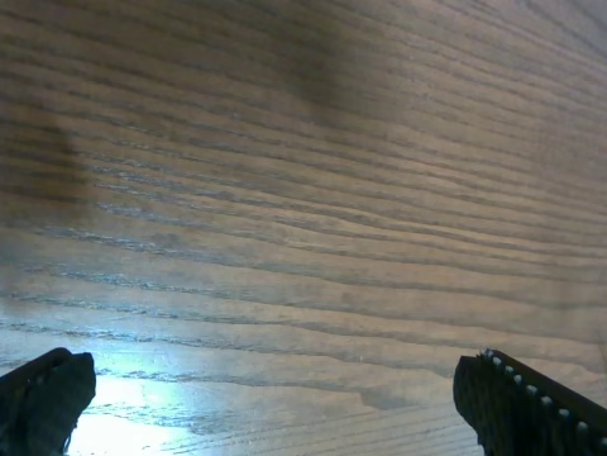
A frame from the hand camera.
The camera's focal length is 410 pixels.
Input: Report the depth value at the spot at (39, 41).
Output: 4.4 inches.
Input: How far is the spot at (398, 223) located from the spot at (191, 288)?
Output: 3.7 inches.
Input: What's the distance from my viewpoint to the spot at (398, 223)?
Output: 7.3 inches.
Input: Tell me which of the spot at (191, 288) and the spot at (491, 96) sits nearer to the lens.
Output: The spot at (191, 288).
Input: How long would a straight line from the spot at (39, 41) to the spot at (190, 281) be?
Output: 3.4 inches.
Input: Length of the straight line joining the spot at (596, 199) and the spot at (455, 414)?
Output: 5.8 inches.
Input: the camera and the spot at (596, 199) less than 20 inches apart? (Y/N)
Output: Y.
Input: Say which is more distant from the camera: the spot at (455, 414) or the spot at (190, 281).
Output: The spot at (455, 414).
